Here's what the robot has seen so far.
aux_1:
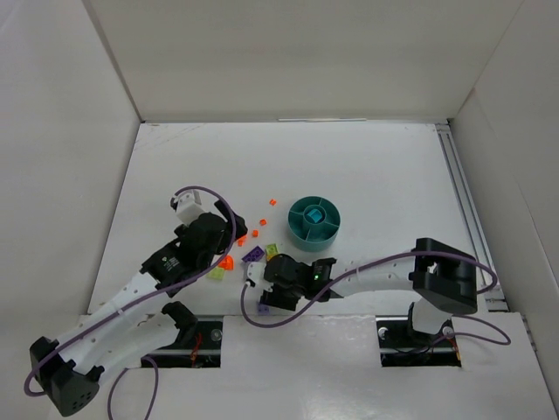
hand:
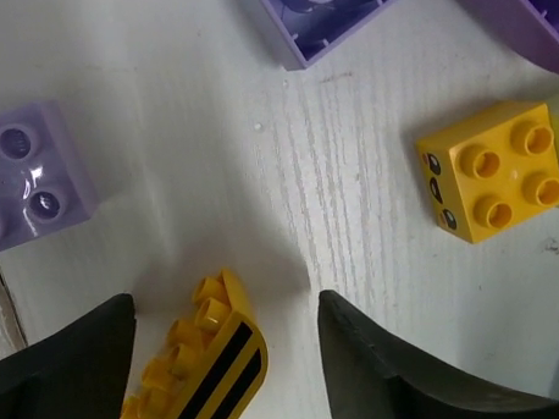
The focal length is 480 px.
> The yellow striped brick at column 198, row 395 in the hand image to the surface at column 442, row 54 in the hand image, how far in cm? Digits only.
12.0
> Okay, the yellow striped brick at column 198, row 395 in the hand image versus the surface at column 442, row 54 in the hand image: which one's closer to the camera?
yellow striped brick at column 198, row 395 in the hand image
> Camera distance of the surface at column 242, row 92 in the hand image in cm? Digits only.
14.0
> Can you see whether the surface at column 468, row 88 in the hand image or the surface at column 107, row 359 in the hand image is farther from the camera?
surface at column 468, row 88 in the hand image
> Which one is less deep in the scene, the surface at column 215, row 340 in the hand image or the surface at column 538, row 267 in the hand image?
surface at column 215, row 340 in the hand image
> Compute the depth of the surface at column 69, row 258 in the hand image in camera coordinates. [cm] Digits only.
14.0
